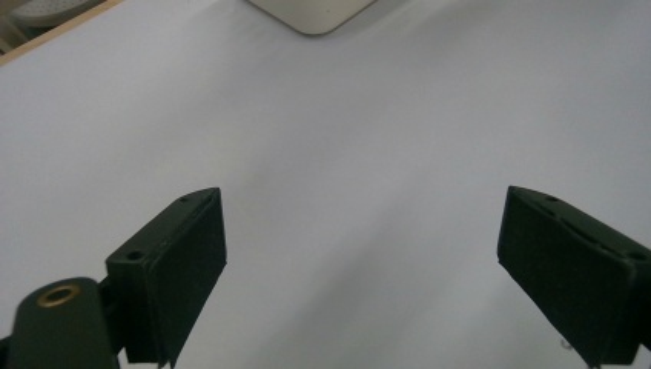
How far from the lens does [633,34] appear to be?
213 millimetres

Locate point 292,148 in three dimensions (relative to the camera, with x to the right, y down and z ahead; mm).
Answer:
(-19, -22, 206)

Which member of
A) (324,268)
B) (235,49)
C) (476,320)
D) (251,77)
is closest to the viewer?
(476,320)

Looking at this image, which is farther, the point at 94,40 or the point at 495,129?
the point at 94,40

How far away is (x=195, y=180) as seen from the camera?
8.03 inches

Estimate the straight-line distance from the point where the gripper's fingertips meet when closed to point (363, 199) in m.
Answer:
0.069

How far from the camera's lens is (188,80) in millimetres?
254

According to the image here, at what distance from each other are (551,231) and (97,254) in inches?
8.47

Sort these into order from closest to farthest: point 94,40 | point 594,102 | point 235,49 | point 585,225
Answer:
point 585,225
point 594,102
point 235,49
point 94,40

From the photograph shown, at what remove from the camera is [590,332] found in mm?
69

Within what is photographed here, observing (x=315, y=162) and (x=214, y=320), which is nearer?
(x=214, y=320)

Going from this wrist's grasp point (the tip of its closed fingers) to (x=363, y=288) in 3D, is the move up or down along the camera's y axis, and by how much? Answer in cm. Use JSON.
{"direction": "down", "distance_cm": 4.3}

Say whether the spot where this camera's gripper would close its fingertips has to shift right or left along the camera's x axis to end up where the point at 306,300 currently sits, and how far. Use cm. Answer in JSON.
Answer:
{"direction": "left", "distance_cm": 1.9}

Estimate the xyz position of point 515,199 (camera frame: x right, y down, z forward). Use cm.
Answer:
(5.2, 0.4, 9.0)

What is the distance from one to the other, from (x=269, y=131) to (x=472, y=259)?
13.9 cm

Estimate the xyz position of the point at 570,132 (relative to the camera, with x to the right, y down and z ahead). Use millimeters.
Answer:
(137, -28, 183)

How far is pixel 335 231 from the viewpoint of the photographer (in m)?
0.174

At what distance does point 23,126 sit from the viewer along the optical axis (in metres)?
0.256

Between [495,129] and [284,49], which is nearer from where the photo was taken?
[495,129]

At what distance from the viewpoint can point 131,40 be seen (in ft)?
0.968

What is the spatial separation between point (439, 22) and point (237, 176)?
18.6 centimetres

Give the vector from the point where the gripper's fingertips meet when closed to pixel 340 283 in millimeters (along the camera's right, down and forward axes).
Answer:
(-3, 41, 47)

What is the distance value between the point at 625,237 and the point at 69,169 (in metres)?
0.284

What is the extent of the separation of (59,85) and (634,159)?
0.403m

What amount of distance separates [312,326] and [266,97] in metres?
0.153

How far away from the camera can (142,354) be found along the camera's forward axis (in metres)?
0.068

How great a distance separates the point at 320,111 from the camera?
0.716ft
